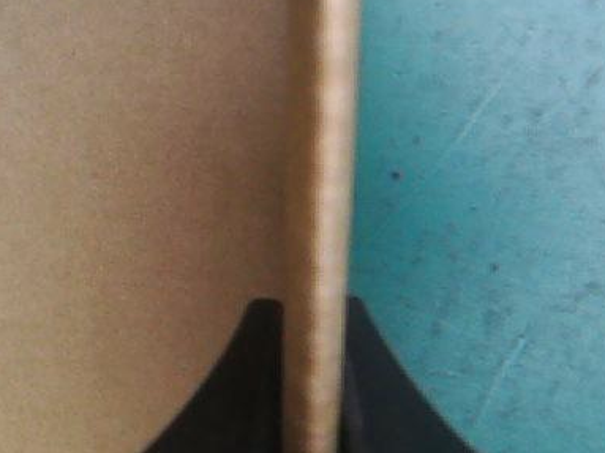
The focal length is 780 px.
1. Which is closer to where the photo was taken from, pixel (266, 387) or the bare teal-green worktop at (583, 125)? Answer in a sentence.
Comparing how far pixel (266, 387) and the bare teal-green worktop at (583, 125) are from the camera, the nearer is pixel (266, 387).
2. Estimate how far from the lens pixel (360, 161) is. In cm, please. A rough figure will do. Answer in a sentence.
Along the camera's viewing axis, pixel (360, 161) is 18 centimetres out.
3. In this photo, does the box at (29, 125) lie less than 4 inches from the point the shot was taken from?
no
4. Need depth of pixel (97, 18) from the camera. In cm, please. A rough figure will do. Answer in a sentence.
In camera coordinates, pixel (97, 18) has a depth of 16 centimetres.
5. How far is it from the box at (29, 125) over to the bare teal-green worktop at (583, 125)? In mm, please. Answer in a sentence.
The vector from the box at (29, 125) to the bare teal-green worktop at (583, 125) has a length of 122 millimetres.
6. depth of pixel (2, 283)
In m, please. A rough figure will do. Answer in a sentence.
Pixel (2, 283) is at a depth of 0.18 metres.
